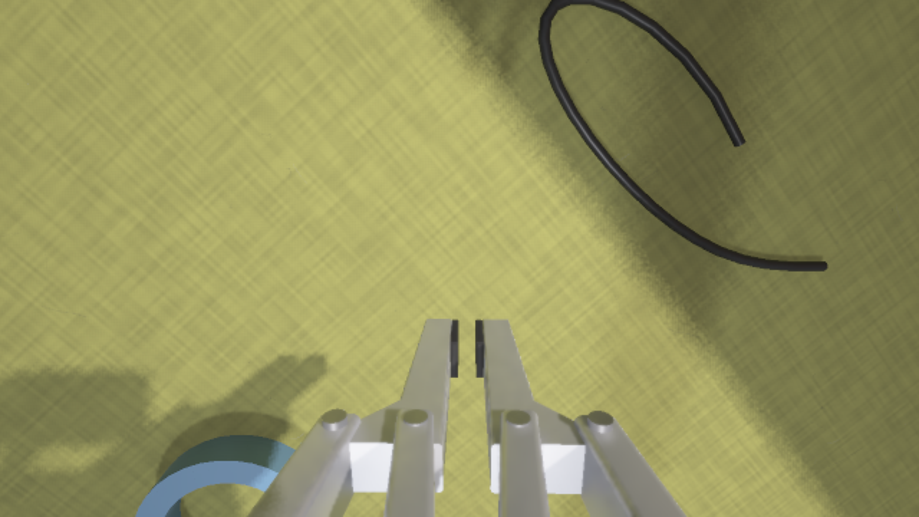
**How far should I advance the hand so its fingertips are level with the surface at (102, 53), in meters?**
About 0.117 m, forward only.

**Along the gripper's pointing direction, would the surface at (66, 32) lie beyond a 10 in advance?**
No.

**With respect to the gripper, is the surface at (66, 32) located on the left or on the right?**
Left, I think.

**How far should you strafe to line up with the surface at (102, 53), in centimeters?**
Probably 17.8 cm left.

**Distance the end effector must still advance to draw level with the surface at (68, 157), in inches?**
Around 4.4 in to go.

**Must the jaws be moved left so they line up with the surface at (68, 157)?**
Yes.

